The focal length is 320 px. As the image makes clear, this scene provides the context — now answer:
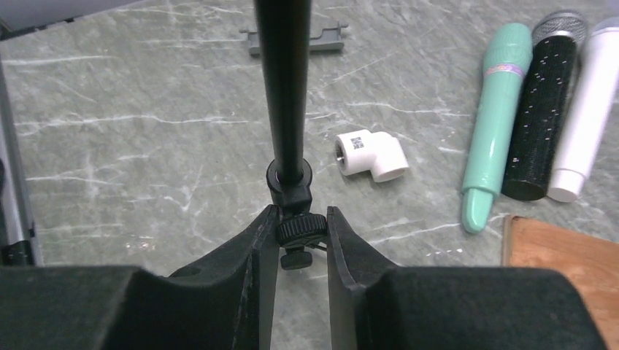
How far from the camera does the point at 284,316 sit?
0.833 ft

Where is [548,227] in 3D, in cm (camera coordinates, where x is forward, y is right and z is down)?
(28.3, 21.0, 4.9)

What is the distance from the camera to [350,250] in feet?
0.299

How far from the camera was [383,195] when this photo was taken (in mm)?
297

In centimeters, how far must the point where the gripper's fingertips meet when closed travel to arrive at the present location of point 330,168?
15.8

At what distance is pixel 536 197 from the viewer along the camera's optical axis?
28.8 cm

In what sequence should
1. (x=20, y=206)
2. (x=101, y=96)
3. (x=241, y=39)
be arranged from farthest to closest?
(x=241, y=39), (x=101, y=96), (x=20, y=206)

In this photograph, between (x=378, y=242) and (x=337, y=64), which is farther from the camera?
(x=337, y=64)

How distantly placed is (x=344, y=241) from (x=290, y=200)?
0.136 ft

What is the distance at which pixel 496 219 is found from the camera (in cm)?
29.6

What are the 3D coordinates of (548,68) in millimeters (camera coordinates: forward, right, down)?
(323, 240, -108)

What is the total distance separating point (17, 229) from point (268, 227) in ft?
0.905

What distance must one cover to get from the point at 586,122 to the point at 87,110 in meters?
0.493

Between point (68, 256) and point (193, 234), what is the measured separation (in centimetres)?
10.2

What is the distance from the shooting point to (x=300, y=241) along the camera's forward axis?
0.438 feet

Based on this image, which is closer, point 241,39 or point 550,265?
point 550,265

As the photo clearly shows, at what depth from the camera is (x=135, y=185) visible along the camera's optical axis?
0.938ft

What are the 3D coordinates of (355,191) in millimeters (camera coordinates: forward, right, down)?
(297, 38, 17)

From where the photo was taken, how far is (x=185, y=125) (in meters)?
0.311

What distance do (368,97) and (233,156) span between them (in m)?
0.153

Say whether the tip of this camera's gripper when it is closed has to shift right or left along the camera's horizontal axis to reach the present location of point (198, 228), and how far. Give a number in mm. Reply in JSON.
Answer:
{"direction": "left", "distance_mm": 96}

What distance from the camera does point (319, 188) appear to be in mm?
296

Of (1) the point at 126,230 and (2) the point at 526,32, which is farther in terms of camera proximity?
(2) the point at 526,32

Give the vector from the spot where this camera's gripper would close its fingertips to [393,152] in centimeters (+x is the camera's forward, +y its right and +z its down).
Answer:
(12.8, 7.4, -3.7)

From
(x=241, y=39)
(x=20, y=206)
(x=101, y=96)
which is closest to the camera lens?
(x=20, y=206)

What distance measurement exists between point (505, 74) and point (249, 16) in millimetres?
287

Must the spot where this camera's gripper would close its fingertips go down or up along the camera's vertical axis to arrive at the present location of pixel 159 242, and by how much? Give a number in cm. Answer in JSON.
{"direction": "down", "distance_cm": 4.0}
